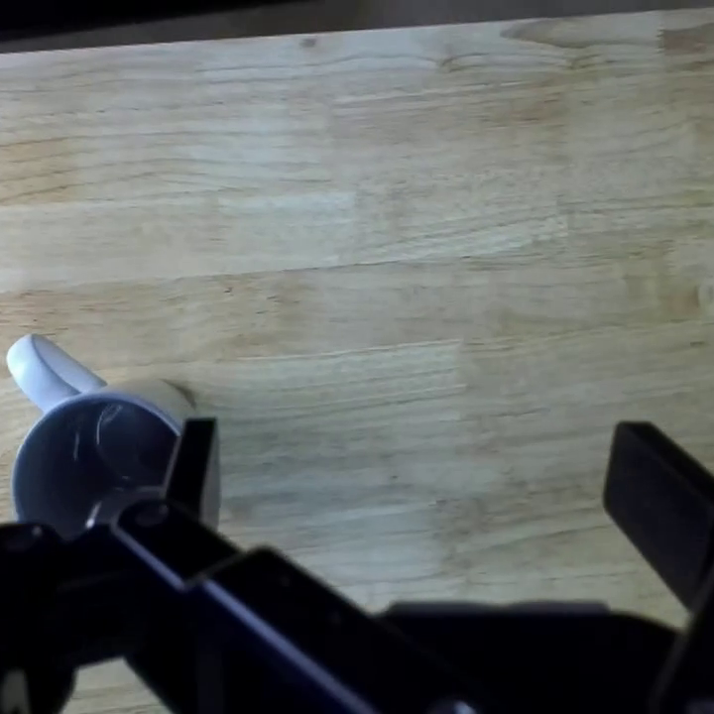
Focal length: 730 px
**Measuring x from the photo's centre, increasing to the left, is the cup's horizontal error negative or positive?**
positive

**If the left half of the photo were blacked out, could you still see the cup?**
no

